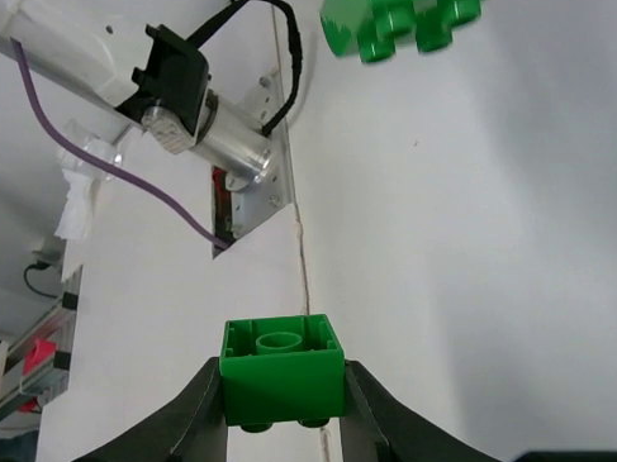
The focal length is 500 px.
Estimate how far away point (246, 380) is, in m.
0.13
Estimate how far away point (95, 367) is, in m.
0.72
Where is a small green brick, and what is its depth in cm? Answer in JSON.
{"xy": [284, 358], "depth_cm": 12.7}
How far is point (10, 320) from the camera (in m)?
1.63
